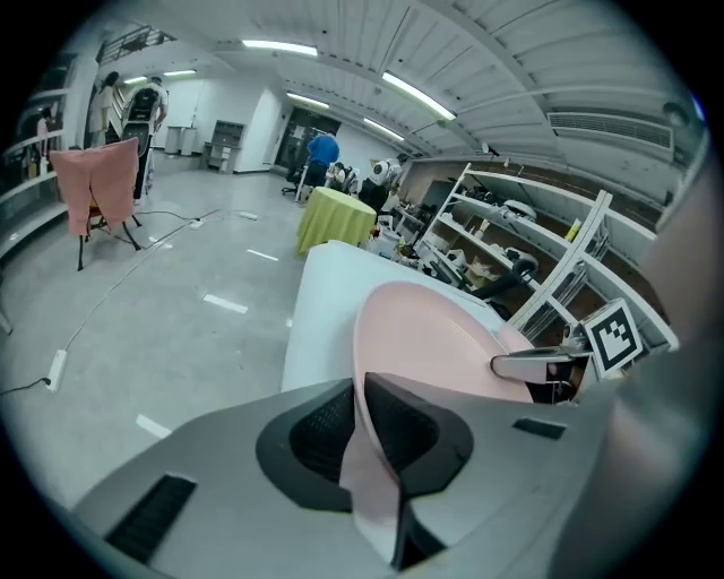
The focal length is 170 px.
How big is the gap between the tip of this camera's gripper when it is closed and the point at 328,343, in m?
0.07

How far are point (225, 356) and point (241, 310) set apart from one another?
345 millimetres

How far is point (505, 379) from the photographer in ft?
0.60

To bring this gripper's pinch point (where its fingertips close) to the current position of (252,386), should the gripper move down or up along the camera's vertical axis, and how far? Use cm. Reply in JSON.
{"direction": "down", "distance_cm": 43.0}

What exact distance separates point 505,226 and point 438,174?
3.19 meters

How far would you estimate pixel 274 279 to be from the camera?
135.3cm

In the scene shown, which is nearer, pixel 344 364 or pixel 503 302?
pixel 344 364

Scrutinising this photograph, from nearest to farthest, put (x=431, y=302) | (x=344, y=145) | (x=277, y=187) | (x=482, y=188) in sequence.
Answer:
1. (x=431, y=302)
2. (x=482, y=188)
3. (x=277, y=187)
4. (x=344, y=145)

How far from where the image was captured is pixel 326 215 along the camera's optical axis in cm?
129.6

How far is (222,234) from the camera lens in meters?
1.47

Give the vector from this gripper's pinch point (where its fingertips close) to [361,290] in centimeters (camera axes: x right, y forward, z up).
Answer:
(-0.7, 15.5, 5.2)

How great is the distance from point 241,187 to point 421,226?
4.07 metres

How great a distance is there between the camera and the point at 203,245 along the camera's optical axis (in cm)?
123.0

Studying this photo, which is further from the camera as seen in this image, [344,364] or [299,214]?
[299,214]

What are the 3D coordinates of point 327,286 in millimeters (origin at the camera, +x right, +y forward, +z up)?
(-47, 235, 3)

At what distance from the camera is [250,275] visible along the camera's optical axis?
4.133ft

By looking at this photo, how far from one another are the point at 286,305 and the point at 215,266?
71.6 centimetres

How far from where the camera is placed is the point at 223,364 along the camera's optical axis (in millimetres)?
700

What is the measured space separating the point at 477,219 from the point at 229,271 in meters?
3.46

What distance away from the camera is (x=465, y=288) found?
5.426 feet

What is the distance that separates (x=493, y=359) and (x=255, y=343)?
107.4cm

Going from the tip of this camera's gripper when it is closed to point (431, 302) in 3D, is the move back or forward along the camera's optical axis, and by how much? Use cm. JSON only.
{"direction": "forward", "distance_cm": 8.4}

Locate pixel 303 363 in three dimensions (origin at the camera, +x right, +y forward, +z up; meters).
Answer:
(-0.051, 0.141, -0.066)

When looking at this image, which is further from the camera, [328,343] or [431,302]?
[431,302]

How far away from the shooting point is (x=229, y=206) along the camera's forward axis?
2.01m

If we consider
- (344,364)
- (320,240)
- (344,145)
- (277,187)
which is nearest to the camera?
(344,364)

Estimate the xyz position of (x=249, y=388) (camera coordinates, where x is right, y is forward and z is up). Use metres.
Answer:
(-0.547, 0.683, -0.489)
